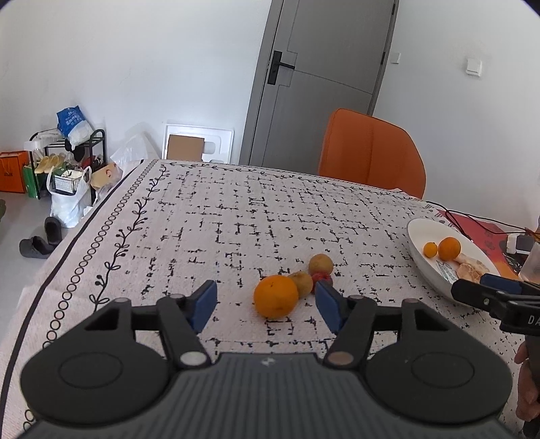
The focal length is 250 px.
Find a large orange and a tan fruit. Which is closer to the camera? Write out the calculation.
Large orange: pixel (276, 293), depth: about 20.1 cm
Tan fruit: pixel (302, 279), depth: about 23.2 cm
Comparison: 20.1 < 23.2
Answer: large orange
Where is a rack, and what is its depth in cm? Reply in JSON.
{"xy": [98, 136], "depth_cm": 138.1}
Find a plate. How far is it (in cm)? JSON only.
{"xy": [422, 230], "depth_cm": 36.7}
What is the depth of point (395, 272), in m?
0.30
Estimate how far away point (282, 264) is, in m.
0.27
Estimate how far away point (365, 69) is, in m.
1.44
